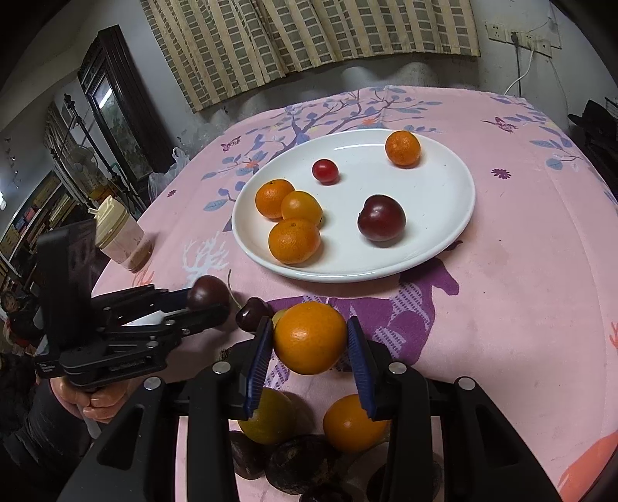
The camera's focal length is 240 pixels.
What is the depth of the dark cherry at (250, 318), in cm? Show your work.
True size ≈ 3.0 cm
Edge pixels: (241, 330), (265, 302)
Apparent size = √((265 − 241)² + (330 − 302)²) = 37 px
Distance from the camera = focal length × true size ÷ apparent size = 240 × 3.0 ÷ 37 = 19.5 cm
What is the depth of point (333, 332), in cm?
10.9
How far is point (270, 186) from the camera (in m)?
0.238
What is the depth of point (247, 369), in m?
0.076
